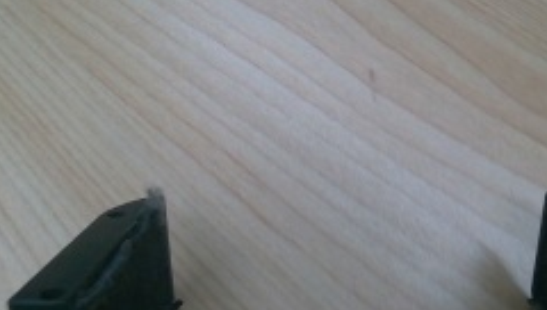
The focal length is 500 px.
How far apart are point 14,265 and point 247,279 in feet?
0.168

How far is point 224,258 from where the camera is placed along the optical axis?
110 mm

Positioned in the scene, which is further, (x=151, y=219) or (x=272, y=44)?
(x=272, y=44)

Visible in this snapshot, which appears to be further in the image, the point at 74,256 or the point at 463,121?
the point at 463,121

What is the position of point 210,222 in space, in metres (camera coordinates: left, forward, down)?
(0.014, 0.114, 0.016)

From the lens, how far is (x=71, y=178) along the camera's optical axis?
0.396 feet

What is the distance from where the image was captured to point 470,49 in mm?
136

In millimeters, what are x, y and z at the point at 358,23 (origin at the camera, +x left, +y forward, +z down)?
(-24, 141, -37)

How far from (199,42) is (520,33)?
9.1cm

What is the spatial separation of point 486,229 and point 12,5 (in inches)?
5.52

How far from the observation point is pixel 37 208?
117 millimetres

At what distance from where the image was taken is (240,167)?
121 millimetres

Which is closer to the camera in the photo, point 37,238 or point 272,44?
point 37,238

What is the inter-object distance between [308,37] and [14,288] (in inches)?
3.73

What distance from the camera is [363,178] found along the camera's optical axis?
4.67 inches

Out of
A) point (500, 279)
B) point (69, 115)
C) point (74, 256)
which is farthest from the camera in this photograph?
point (69, 115)

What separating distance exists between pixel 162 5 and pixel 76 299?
0.337ft

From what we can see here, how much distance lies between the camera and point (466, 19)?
141 mm

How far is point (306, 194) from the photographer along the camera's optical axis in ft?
0.384

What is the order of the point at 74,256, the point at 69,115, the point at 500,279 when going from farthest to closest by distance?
the point at 69,115
the point at 500,279
the point at 74,256

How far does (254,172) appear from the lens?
4.73 inches

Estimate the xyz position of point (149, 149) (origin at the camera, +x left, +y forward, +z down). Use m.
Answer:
(0.030, 0.124, -0.001)

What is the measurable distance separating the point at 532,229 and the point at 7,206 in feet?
0.401
